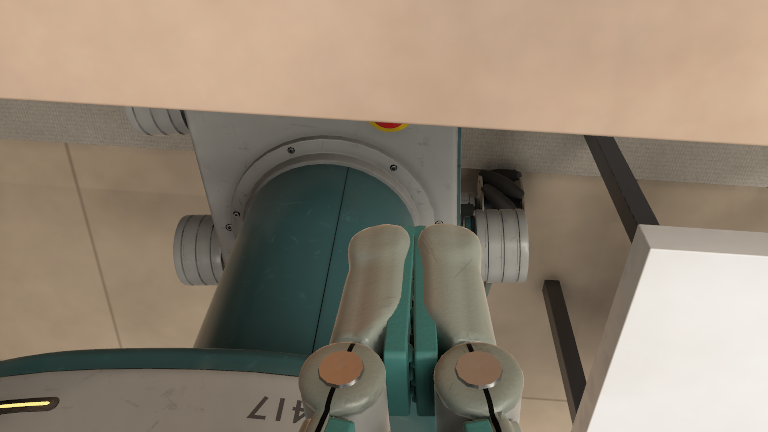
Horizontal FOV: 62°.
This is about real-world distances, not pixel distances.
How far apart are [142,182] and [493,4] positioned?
1049 millimetres

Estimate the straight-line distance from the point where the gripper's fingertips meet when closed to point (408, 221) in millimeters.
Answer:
478

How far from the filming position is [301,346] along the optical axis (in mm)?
403

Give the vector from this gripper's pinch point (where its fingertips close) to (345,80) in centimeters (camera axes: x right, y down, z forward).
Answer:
(-2.3, -7.6, 17.1)

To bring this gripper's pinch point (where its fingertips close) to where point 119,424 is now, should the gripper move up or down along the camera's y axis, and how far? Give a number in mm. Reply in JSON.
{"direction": "down", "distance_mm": 80}

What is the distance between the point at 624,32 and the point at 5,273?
140.8cm

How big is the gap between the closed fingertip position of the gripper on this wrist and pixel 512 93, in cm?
19.1

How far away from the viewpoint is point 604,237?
1.202 metres

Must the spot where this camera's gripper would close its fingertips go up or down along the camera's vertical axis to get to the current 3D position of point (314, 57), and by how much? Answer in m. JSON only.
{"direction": "up", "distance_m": 0.085}

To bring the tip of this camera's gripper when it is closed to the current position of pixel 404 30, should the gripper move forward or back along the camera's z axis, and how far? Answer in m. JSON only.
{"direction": "forward", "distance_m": 0.156}

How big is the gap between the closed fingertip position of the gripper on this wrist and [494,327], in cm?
126.8

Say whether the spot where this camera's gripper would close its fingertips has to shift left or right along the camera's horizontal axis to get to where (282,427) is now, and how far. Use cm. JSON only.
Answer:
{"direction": "left", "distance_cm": 5.1}

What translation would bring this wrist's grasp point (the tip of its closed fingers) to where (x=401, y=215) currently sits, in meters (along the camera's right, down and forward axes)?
(0.010, -0.014, 0.465)

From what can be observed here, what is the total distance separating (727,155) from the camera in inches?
42.57

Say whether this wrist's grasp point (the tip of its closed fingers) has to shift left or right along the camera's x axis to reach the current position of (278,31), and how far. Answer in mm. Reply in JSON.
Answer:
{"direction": "left", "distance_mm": 52}

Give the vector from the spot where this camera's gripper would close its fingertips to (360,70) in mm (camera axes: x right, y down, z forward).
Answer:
(-16, -79, 167)

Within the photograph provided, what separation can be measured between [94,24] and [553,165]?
93.1 centimetres

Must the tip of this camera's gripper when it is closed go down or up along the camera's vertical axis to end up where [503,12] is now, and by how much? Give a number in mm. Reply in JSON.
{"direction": "up", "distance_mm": 100}

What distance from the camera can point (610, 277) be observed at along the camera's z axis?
1.255 m

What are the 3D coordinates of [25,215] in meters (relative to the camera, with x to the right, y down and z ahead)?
(-0.702, -0.001, 1.249)
